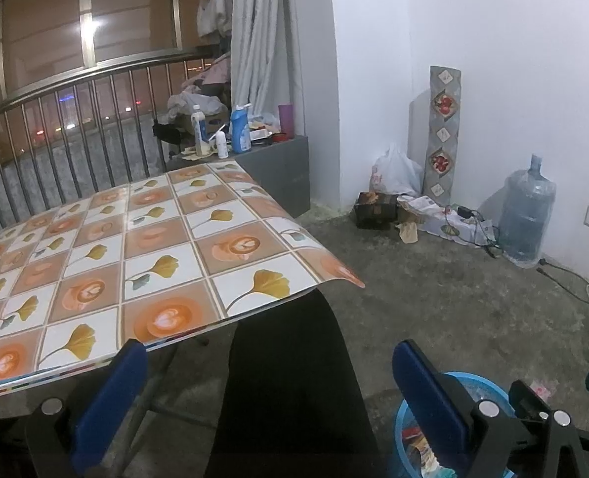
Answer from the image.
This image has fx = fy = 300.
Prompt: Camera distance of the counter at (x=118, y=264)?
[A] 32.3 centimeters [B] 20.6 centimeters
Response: A

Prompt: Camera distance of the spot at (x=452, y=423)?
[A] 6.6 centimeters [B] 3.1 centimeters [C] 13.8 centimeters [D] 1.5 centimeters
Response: A

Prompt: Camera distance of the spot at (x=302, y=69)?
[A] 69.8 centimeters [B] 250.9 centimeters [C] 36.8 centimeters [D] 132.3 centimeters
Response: D

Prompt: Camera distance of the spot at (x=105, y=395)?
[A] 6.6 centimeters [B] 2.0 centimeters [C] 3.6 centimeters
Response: A

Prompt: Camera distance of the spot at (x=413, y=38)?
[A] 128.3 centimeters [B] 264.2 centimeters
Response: A

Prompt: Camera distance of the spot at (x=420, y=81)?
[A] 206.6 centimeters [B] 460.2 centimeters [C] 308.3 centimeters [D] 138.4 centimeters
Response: D

